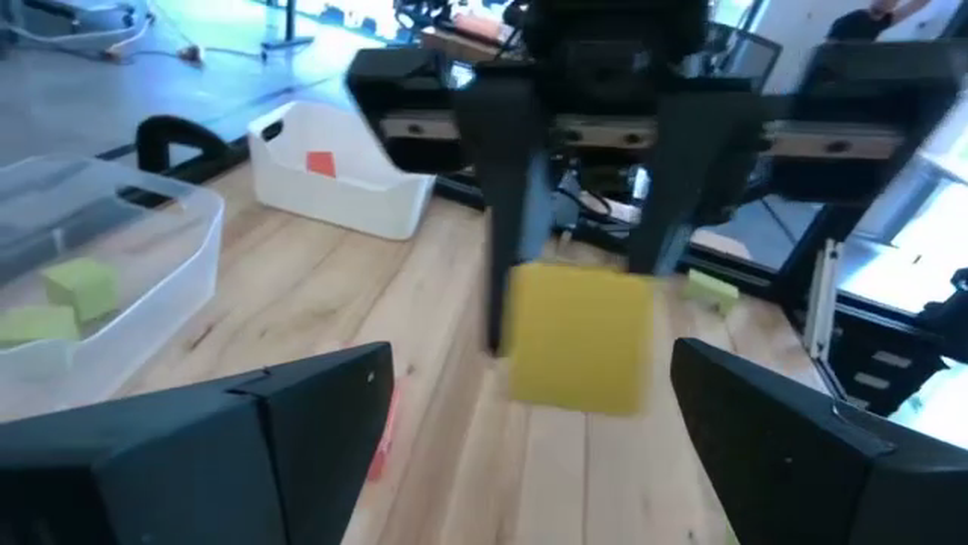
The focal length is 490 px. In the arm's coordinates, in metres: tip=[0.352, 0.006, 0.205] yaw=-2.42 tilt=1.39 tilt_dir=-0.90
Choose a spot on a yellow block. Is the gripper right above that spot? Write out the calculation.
Yellow block: pixel (580, 309)
Where the gripper would land: (534, 363)
Offset right in the image: about 0.004 m
Offset up in the image: about -0.001 m
Image right, in the arm's axes = (cos(yaw), sin(yaw)) = (cos(-2.42), sin(-2.42)) = (-0.751, -0.661)
Image up, in the arm's axes = (-sin(yaw), cos(yaw)) = (0.661, -0.751)
Move = offset right * image right + offset up * image up = 0.004 * (-0.751, -0.661) + (-0.001) * (0.661, -0.751) = (-0.004, -0.002) m
Goal = tip + move = (0.352, 0.006) + (-0.004, -0.002) = (0.348, 0.004) m
Distance to move = sqrt((-0.004)^2 + (-0.002)^2) = 0.004 m
Lined up (within 0.02 m)? 0.004 < 0.02, so yes
